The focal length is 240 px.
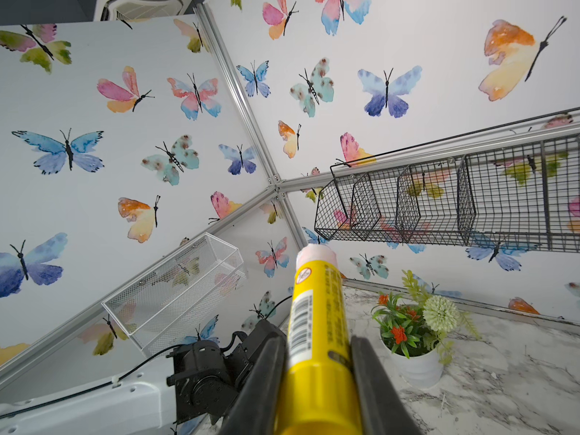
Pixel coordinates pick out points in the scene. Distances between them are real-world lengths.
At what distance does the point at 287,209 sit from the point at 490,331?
68.2 cm

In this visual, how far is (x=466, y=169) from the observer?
1.550 ft

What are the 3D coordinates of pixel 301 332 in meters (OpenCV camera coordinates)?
(0.005, 0.038, 0.086)

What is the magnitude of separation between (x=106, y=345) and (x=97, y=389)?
1.330 feet

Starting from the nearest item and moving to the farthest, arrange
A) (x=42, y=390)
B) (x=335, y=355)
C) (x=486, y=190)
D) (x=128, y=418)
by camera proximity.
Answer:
(x=335, y=355) → (x=128, y=418) → (x=486, y=190) → (x=42, y=390)

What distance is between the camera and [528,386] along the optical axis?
423 mm

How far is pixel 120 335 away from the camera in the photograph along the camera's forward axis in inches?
24.93

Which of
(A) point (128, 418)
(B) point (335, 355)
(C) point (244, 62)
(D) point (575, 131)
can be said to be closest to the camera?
(B) point (335, 355)

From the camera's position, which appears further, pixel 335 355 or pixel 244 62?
pixel 244 62

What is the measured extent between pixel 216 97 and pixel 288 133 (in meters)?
0.250

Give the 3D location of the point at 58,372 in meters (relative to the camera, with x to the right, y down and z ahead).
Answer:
(-0.488, 0.307, 0.564)

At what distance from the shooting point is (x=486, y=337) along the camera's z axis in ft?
1.730

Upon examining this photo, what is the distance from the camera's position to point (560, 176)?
384mm

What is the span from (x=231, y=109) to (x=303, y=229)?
468mm

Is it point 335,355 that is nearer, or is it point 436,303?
point 335,355

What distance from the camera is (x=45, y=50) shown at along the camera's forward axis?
0.559m

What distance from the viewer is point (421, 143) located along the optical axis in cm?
52.2

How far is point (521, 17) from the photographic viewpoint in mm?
344

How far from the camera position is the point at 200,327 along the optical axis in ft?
2.472

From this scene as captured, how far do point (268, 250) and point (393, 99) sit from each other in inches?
23.96

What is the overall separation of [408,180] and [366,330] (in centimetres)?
41.2

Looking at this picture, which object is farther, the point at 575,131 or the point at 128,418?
the point at 575,131

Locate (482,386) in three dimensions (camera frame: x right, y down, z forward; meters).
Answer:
(0.386, 0.317, 0.456)
